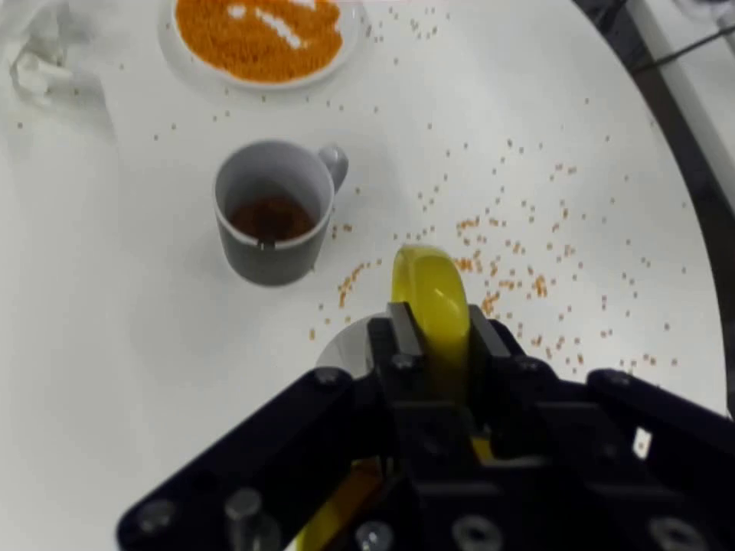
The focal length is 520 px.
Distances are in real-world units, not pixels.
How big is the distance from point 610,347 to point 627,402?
0.413 m

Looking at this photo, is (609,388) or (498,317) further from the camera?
(498,317)

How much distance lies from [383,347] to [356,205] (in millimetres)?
365

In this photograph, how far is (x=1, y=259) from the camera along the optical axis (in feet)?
1.367

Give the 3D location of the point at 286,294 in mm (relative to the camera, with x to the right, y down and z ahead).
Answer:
(-71, 16, 453)

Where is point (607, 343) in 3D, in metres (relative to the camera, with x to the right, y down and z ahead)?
(0.217, 0.062, 0.494)

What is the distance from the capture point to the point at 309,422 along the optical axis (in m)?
0.104

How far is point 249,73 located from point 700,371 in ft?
1.663

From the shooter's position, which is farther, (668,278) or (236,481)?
(668,278)

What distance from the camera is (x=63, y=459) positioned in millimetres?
378

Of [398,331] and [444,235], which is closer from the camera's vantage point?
[398,331]

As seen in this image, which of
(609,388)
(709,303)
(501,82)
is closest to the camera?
(609,388)

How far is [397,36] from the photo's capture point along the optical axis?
57.1 centimetres

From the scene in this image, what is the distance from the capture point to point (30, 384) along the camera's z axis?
0.391 metres

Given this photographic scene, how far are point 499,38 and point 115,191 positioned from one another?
44.0 cm

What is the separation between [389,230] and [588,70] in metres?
0.313

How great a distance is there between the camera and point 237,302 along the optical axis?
44.2 centimetres

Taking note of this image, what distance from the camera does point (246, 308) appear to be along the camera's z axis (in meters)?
0.442

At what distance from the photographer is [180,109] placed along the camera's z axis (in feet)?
1.620

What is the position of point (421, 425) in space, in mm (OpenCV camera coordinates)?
(10, 27, 95)

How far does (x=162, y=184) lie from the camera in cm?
46.5

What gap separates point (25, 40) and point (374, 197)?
35.1cm

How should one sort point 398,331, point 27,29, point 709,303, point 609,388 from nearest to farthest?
point 609,388 < point 398,331 < point 27,29 < point 709,303
